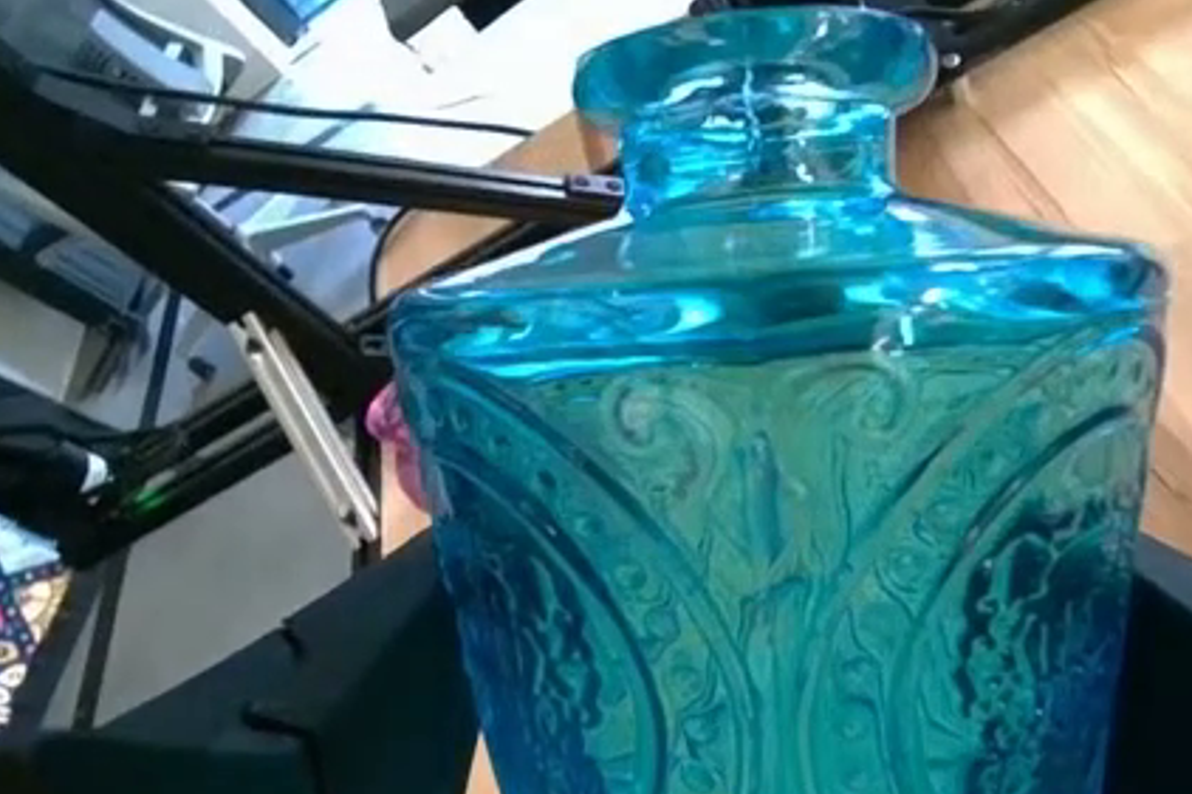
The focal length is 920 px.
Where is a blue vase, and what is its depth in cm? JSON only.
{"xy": [781, 402], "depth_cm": 6.1}
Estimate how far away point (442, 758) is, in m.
0.086
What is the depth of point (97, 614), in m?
2.069
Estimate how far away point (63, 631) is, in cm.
199.0
